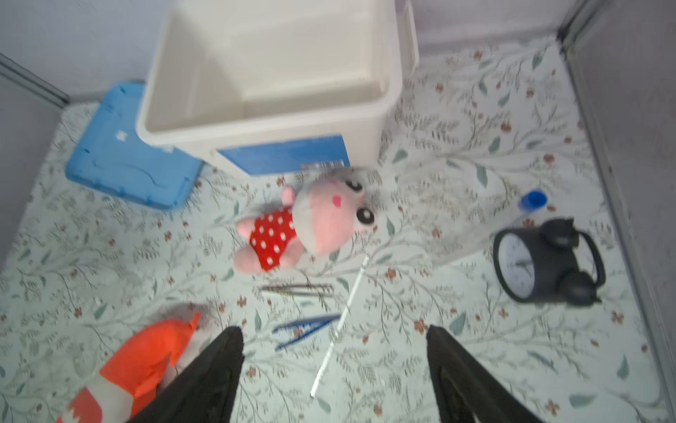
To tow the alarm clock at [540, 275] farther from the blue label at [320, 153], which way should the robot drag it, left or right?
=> right
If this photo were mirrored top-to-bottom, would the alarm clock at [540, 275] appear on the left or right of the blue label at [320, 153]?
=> right
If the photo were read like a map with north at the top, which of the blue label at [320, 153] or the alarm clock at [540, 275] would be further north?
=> the blue label
